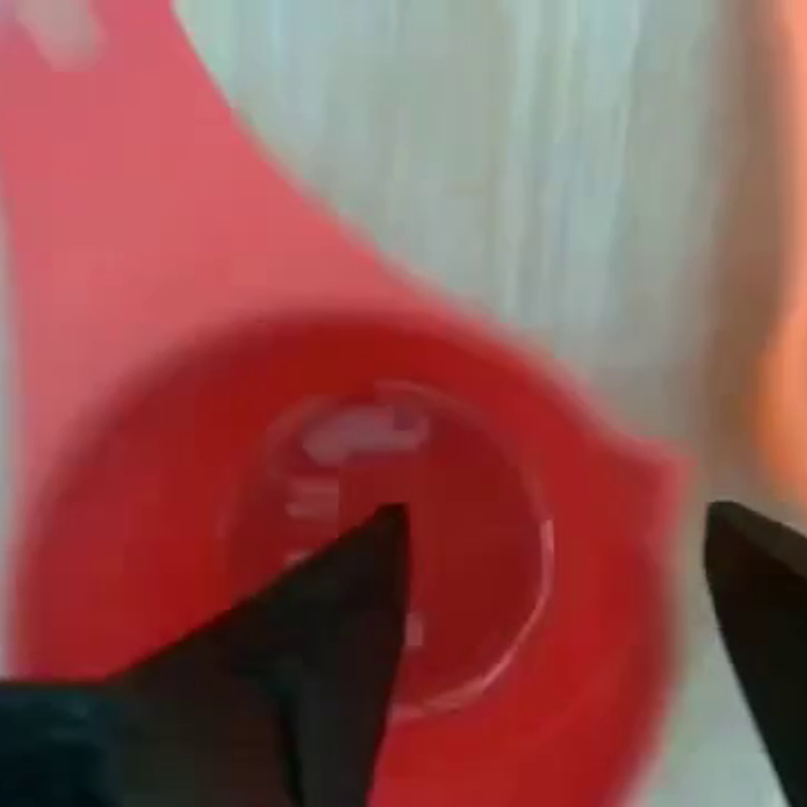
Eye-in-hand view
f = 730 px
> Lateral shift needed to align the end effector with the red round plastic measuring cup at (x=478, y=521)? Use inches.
My estimate is 0.5 in left.
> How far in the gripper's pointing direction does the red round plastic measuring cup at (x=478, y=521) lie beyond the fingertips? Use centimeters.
3.3 cm in the pointing direction.
